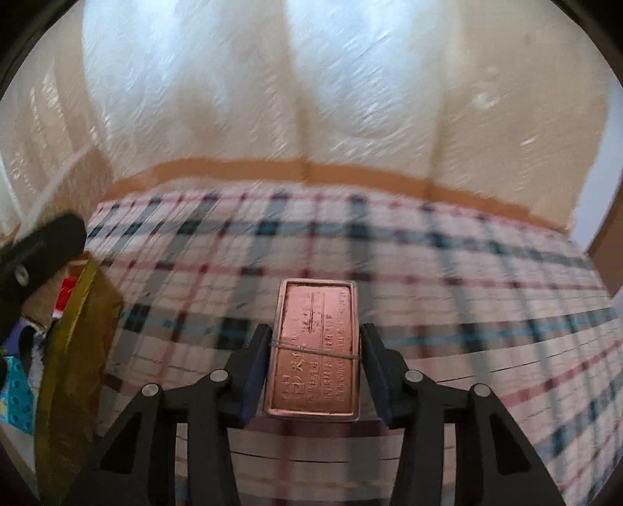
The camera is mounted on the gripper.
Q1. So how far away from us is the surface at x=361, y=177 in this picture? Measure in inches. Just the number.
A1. 10.2

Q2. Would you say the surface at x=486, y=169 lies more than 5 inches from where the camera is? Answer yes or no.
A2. Yes.

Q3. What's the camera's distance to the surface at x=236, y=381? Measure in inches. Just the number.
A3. 2.8

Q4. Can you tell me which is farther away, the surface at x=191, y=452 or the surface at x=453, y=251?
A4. surface at x=453, y=251

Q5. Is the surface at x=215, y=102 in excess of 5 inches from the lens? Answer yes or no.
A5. Yes.

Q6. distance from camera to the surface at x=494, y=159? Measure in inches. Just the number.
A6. 8.2

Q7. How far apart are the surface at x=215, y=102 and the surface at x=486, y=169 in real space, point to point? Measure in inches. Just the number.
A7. 12.8

